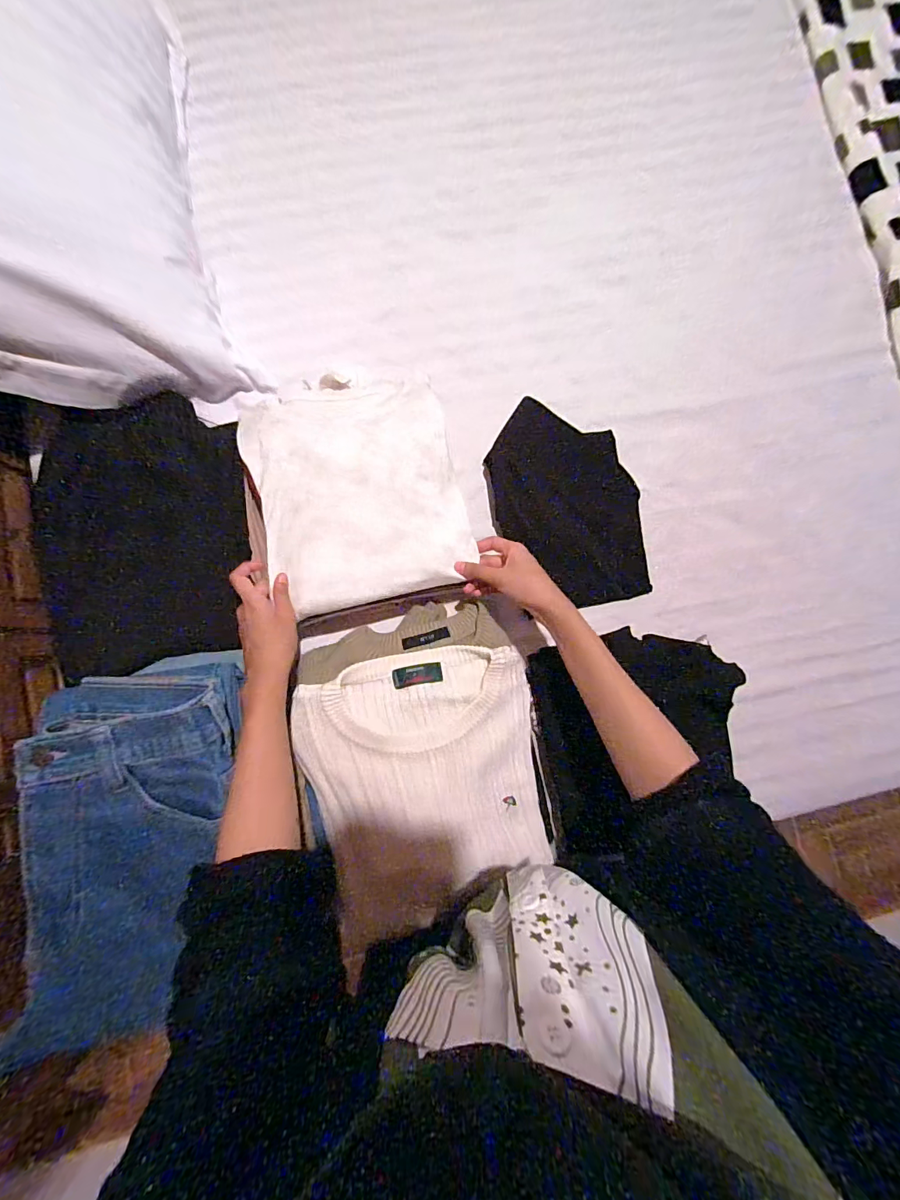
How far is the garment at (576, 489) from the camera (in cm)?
56.1
